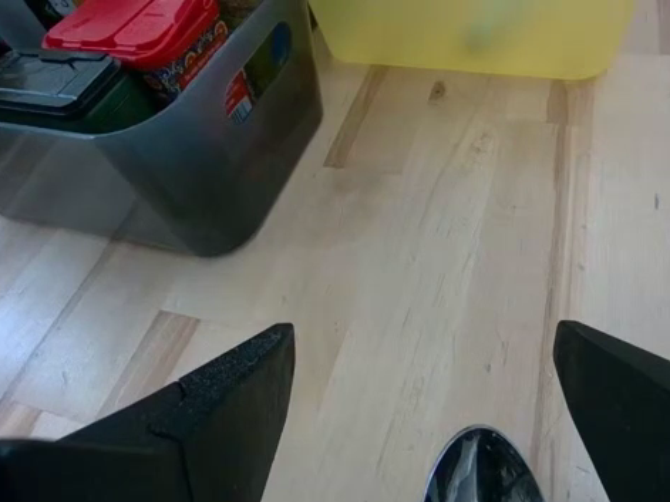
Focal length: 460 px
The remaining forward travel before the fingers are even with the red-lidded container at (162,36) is 0.093 meters.
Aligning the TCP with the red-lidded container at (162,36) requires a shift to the left.
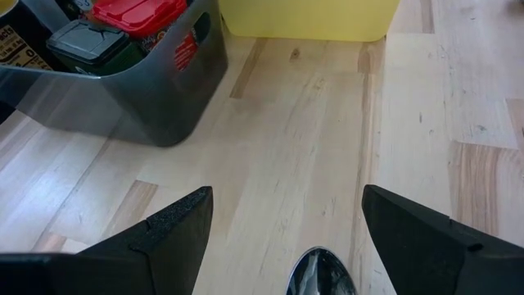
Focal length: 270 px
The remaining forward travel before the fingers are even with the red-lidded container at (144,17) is 0.096 meters.
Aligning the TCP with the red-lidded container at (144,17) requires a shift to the left.
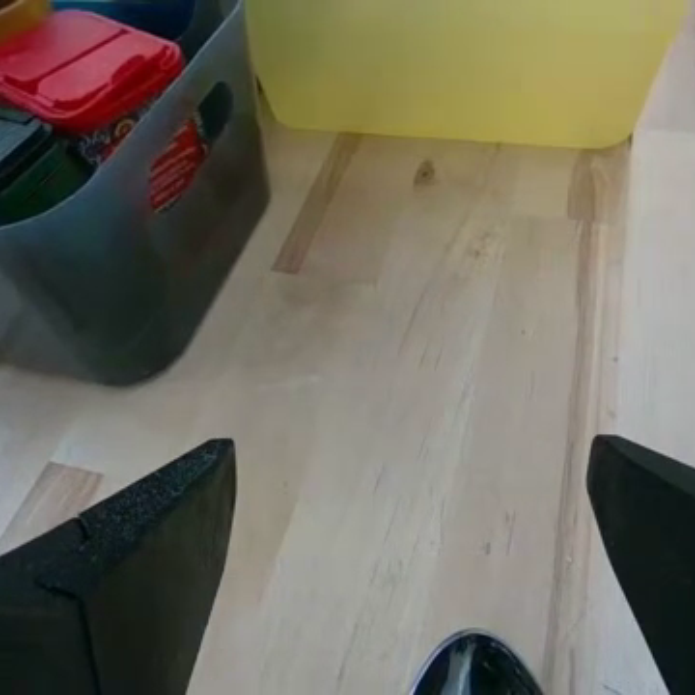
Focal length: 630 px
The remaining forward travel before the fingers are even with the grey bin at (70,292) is 0.080 meters.
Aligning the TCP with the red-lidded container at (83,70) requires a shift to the left.
